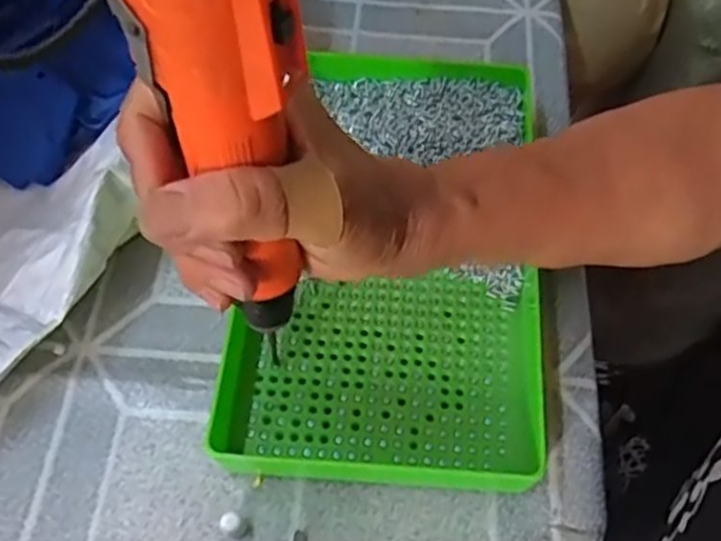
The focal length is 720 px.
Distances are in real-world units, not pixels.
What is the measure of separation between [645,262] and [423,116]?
5.74 inches

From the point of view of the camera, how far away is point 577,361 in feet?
1.20

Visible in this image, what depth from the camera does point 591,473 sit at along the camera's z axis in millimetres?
337

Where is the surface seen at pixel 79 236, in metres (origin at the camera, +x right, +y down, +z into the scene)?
(-0.129, -0.016, 0.342)

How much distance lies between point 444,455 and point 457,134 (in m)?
0.17

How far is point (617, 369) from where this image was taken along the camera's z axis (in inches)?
19.00

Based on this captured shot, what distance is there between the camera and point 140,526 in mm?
329

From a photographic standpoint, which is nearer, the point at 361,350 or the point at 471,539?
the point at 471,539

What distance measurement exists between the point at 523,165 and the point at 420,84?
0.490 ft

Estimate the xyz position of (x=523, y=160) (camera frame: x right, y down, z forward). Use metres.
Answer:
(0.068, -0.046, 0.296)

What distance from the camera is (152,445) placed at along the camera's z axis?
348mm

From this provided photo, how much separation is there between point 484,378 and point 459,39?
0.780ft

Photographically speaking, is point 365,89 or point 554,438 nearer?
point 554,438

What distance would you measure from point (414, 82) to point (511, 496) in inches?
9.36

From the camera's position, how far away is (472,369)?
0.35m

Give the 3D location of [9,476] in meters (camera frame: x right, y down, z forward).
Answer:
(-0.158, 0.093, 0.338)

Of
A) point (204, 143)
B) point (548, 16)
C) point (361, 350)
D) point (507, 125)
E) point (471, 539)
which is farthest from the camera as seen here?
point (548, 16)

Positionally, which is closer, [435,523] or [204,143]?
[204,143]

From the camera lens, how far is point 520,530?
0.33 meters

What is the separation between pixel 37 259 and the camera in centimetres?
35.8

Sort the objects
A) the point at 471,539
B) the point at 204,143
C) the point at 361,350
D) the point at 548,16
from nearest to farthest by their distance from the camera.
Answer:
the point at 204,143 → the point at 471,539 → the point at 361,350 → the point at 548,16

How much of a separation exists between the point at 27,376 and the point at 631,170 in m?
0.30

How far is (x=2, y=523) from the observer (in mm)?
328
